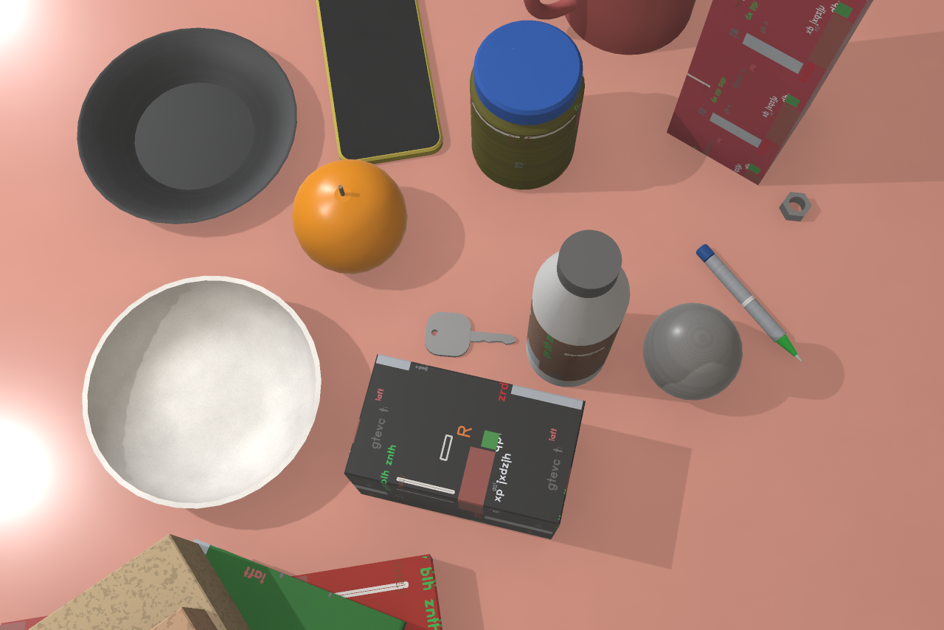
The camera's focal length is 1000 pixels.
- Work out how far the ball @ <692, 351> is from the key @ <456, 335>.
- Looks like 0.145 m.
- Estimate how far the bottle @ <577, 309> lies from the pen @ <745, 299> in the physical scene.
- That's roughly 0.168 m.
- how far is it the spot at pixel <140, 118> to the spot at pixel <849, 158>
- About 0.467 m.
